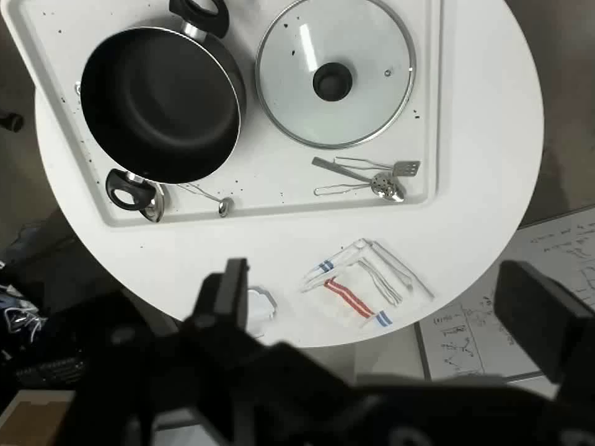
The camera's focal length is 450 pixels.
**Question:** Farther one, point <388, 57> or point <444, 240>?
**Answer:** Point <444, 240>.

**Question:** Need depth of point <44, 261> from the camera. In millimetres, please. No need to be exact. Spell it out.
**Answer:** One thousand eight hundred seven millimetres.

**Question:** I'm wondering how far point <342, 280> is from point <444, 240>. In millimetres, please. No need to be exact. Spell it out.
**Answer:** Two hundred twenty-two millimetres.

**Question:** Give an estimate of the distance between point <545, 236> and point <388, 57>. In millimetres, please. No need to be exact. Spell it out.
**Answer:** One thousand one hundred seventy-one millimetres.

